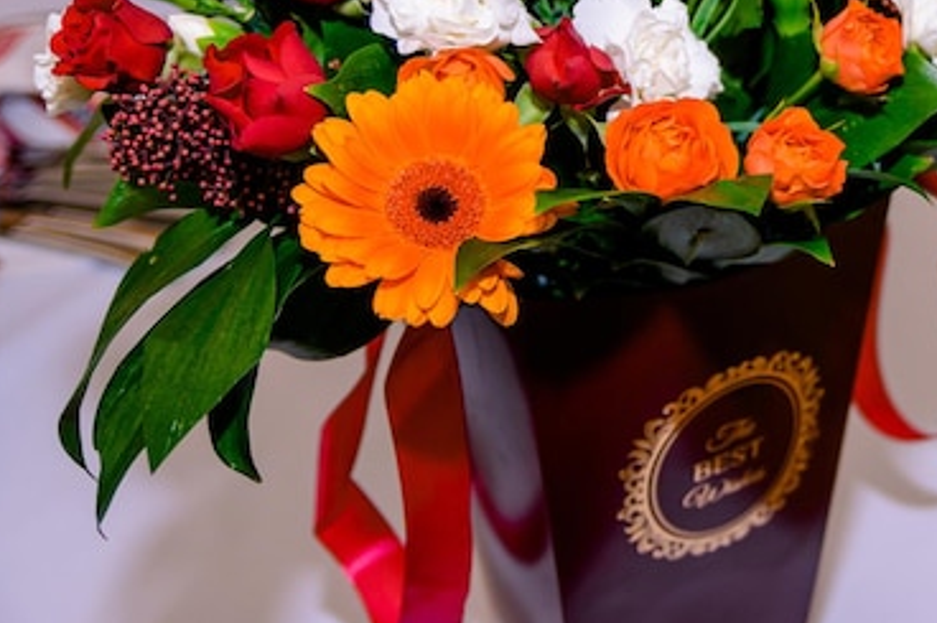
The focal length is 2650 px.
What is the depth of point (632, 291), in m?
1.011
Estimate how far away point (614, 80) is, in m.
0.989
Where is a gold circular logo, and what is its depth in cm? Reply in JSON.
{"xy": [721, 456], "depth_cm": 107.6}
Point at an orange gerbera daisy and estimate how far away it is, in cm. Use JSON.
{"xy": [423, 194], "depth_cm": 96.2}
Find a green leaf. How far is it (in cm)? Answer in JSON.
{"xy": [136, 296], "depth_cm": 100.3}
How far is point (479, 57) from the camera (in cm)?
97.7
